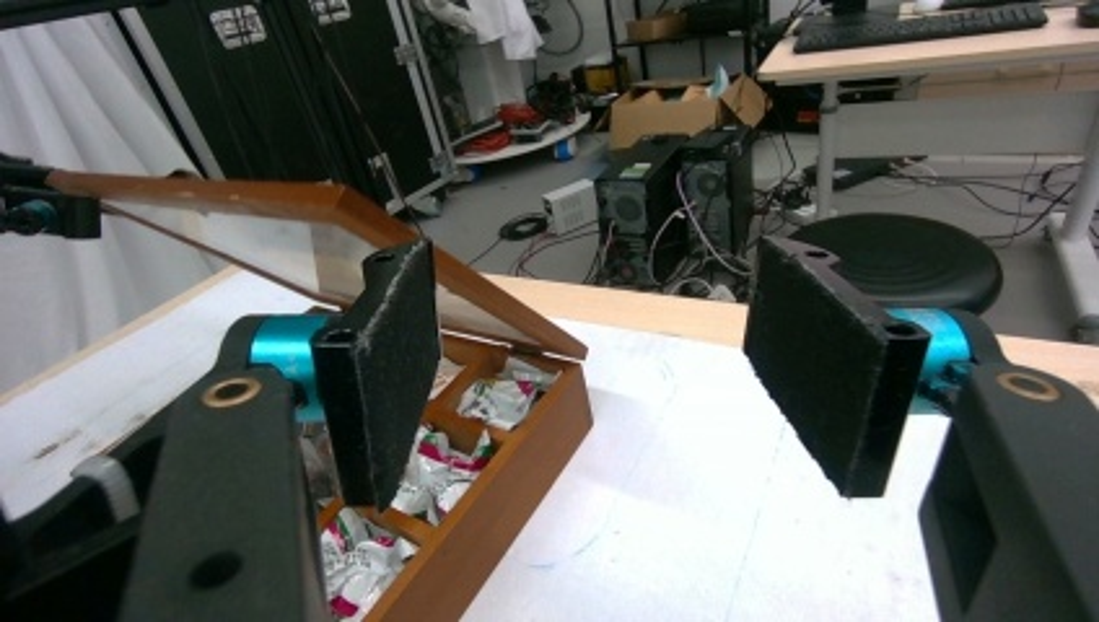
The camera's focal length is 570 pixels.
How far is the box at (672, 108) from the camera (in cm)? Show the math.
Physical size ~ 66.5 cm
Edges: (613, 119), (764, 93)
Size in pixels = sqrt((764 - 613)**2 + (119 - 93)**2) = 153 px
Depth = focal length * physical size / size in pixels = 570 * 66.5 / 153 = 247.7 cm
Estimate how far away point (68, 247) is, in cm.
150.8
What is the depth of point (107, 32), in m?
1.534
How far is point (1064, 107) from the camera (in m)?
1.314
